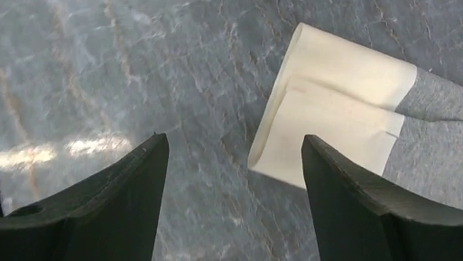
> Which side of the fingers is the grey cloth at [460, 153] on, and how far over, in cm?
It's 14.5 centimetres to the right.
